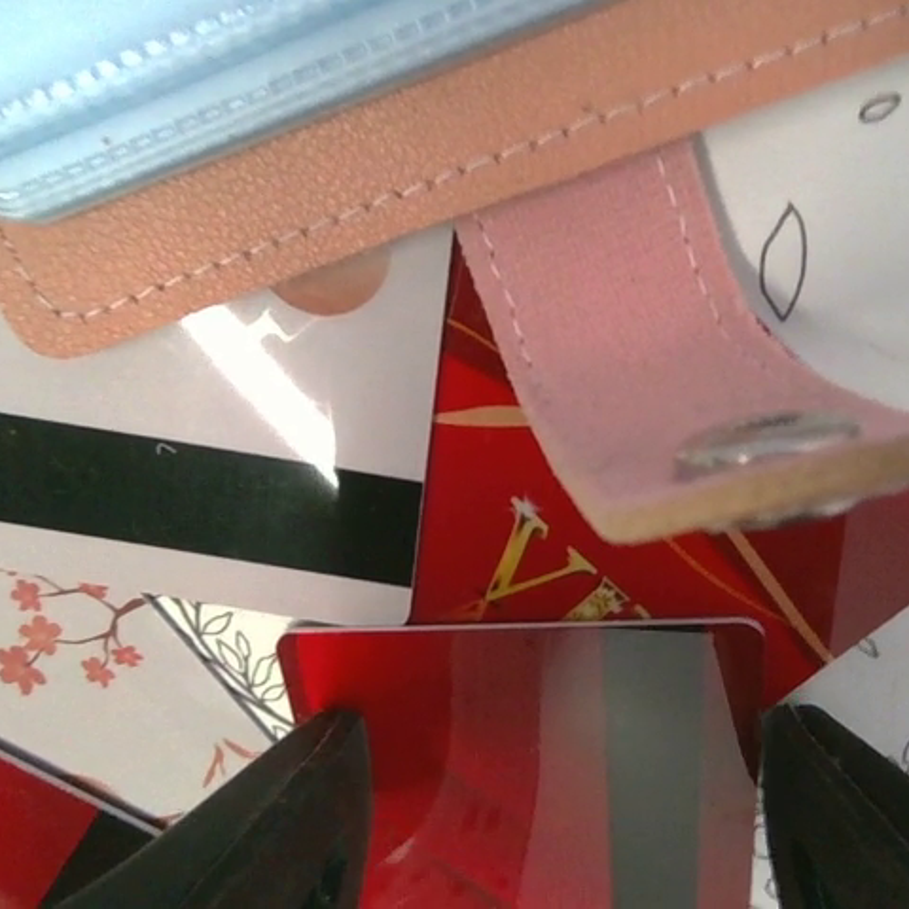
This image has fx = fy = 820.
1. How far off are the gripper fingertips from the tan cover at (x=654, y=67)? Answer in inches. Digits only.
2.9
